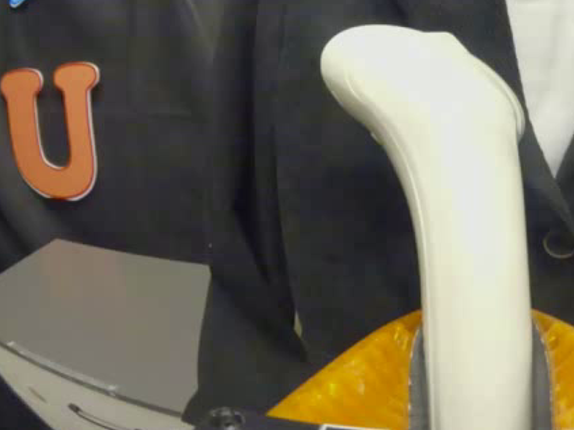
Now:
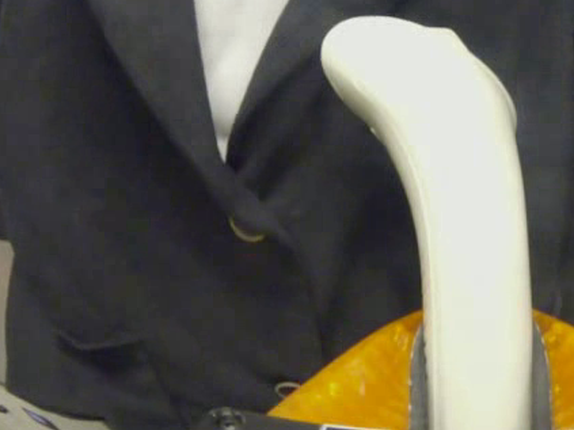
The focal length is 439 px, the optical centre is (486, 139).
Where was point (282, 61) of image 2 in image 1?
out of view
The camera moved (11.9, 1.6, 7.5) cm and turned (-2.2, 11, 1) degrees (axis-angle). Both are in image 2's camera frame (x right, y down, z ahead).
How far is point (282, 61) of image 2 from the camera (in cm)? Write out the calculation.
In image 1: out of view, so can't triangulate
Depth ≈ 19.2 cm
